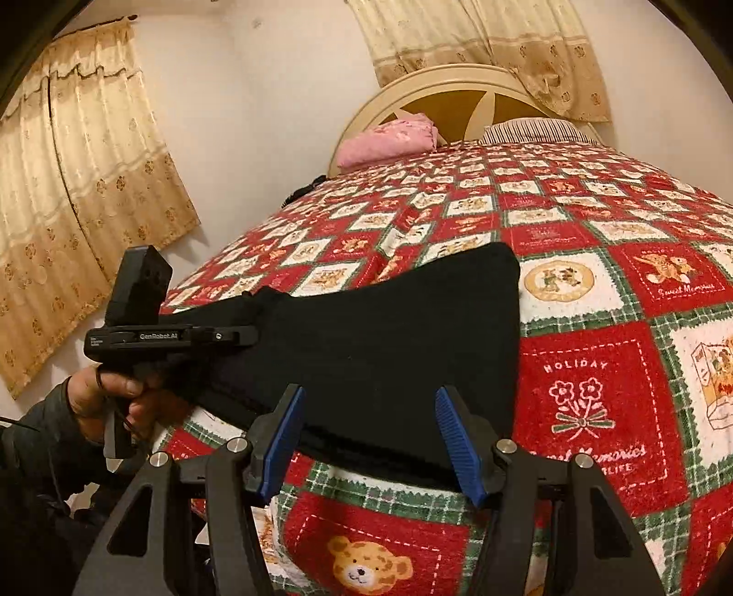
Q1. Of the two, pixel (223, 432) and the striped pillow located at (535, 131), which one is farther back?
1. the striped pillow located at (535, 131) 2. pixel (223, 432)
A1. 1.

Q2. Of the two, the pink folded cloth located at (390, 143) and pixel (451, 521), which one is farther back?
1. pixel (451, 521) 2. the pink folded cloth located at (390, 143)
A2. 2.

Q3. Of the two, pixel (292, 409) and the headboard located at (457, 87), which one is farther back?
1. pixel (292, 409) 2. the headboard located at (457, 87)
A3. 2.

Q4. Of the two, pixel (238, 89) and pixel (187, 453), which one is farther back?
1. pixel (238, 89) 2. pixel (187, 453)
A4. 1.

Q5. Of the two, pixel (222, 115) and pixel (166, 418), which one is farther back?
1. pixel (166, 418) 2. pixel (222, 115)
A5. 2.

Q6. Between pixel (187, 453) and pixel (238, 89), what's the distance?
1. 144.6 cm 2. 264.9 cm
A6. 2.

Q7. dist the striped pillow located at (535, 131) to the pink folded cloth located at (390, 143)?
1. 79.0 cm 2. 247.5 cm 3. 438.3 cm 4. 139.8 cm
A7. 1.

